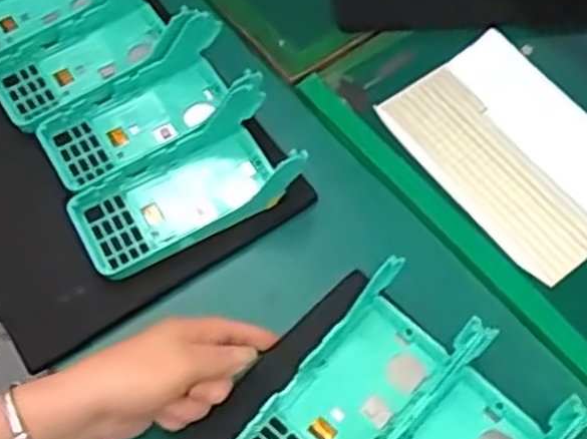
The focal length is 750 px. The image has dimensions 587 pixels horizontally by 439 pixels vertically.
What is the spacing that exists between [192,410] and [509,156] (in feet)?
1.070

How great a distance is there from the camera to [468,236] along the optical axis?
578 millimetres

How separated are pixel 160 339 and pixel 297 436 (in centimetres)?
11.4

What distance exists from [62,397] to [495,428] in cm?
28.3

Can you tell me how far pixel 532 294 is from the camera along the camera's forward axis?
560 millimetres

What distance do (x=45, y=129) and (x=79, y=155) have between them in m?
0.034

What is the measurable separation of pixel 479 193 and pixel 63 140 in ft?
1.114

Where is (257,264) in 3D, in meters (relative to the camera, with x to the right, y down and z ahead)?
(-0.028, 0.035, 0.589)

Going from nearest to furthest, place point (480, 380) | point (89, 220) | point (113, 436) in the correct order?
point (113, 436)
point (480, 380)
point (89, 220)

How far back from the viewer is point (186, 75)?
64.3cm

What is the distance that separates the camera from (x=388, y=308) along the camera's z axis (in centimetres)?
55.0

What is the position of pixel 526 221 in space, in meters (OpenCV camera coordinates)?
(0.179, 0.001, 0.584)

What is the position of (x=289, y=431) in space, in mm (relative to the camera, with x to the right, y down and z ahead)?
(-3, 142, 514)

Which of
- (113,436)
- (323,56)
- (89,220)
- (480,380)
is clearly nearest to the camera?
(113,436)

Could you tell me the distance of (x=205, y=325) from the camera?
51.4 centimetres

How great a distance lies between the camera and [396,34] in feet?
2.174

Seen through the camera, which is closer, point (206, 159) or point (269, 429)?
point (269, 429)

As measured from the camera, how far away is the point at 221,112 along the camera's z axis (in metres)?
0.596

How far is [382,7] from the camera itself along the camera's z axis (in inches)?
26.64

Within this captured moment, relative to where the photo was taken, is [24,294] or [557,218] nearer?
[557,218]

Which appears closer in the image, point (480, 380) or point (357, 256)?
point (480, 380)

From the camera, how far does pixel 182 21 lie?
0.609 meters

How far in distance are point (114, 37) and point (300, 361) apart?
343 millimetres
